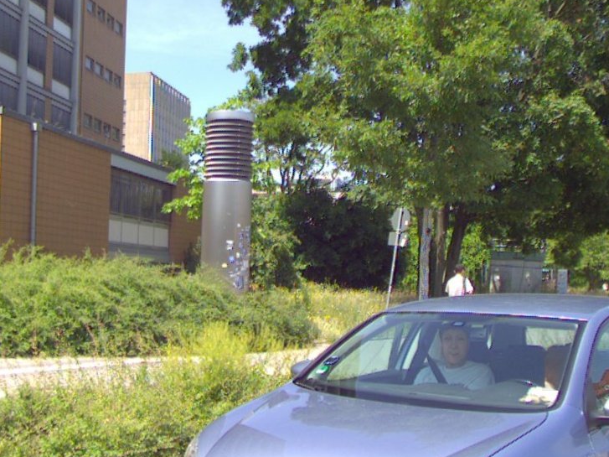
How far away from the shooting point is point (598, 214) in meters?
33.2

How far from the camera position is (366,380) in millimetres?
4678

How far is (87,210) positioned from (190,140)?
5.89 metres

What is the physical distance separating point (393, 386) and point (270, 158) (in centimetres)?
1501

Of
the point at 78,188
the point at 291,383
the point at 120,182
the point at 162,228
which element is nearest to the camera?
the point at 291,383

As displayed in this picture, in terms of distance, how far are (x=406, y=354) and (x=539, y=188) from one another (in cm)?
2356

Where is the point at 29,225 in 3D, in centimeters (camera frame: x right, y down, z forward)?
(-715, -11, 2091)

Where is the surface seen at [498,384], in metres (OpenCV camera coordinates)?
(1.16, 0.93, 5.36)

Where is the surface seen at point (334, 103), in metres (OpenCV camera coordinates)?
(0.28, -1.25, 9.03)

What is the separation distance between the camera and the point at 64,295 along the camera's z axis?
12970 mm

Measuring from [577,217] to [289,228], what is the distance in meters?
12.4

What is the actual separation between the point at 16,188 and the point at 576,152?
1731 cm

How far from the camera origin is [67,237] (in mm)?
22997

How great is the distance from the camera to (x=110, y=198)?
26231mm

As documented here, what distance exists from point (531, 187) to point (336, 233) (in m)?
14.6

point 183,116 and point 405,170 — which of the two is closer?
point 405,170

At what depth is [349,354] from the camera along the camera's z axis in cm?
493

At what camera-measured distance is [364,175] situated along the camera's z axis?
9.55m

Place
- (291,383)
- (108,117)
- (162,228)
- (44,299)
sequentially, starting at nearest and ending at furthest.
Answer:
1. (291,383)
2. (44,299)
3. (162,228)
4. (108,117)

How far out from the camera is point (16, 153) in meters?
20.3

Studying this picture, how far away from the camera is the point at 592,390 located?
184 inches

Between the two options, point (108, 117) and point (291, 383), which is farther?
point (108, 117)
